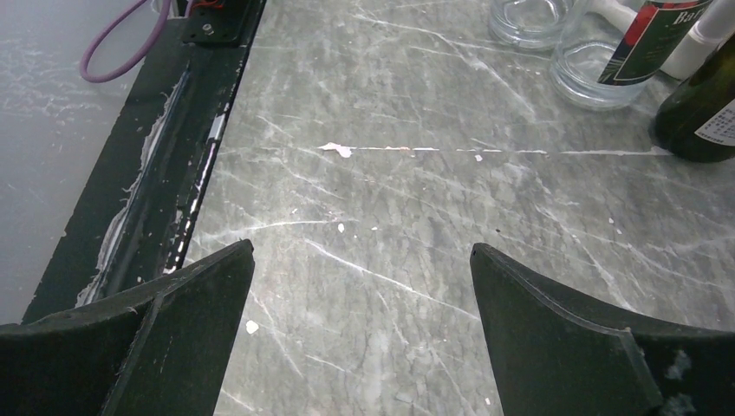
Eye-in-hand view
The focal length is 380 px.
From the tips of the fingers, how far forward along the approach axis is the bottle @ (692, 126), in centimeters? Roughly 17.5 centimetres
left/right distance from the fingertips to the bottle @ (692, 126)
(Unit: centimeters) Right by 27.5 centimetres
